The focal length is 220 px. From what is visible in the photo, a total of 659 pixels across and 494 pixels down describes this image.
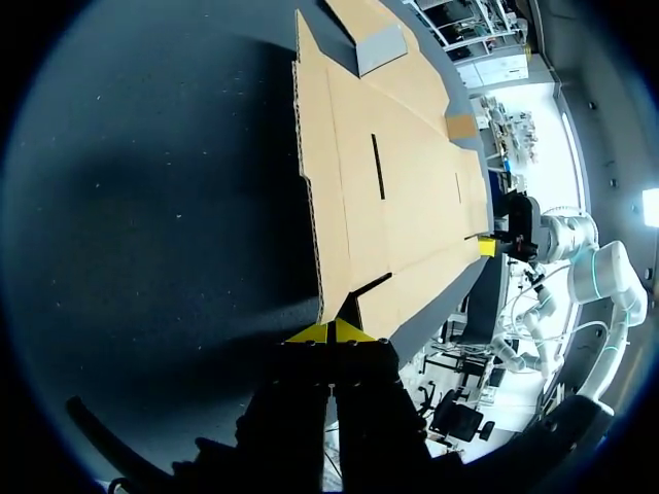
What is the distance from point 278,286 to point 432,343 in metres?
1.80

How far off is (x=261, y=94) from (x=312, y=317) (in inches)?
4.14

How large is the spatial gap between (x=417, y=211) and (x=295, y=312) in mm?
123

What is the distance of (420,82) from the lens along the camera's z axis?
0.20m

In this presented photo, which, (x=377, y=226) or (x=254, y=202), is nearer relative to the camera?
(x=254, y=202)

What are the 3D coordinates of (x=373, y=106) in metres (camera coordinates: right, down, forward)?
(0.029, -0.094, 0.129)

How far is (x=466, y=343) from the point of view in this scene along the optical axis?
3.548ft

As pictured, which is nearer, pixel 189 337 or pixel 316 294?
pixel 189 337

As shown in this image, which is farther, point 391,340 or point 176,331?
point 391,340

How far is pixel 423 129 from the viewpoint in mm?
186

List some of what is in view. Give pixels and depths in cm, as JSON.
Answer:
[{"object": "cardboard", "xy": [412, 175], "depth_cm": 15.9}]

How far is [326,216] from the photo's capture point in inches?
2.93

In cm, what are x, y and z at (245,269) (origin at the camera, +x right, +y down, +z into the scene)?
(-3.2, 1.0, 7.6)

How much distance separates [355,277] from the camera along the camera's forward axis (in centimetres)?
10.8

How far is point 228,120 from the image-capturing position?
0.07 m

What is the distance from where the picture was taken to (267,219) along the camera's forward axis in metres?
0.08

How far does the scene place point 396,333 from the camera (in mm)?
147

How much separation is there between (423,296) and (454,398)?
119.69 inches
